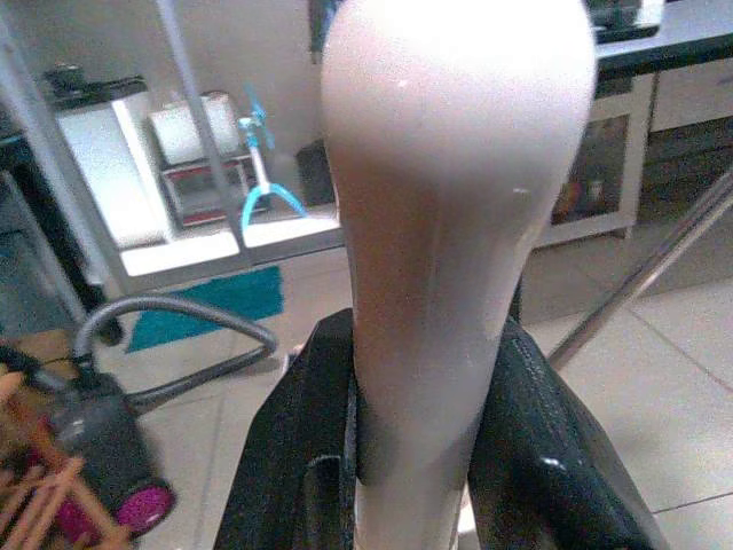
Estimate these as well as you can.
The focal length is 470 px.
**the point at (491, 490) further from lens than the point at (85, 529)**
no

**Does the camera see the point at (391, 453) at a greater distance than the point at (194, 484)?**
no

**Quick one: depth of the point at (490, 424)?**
about 0.066 meters

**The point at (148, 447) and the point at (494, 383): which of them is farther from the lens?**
the point at (148, 447)

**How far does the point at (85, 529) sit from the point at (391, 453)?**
about 0.994 meters

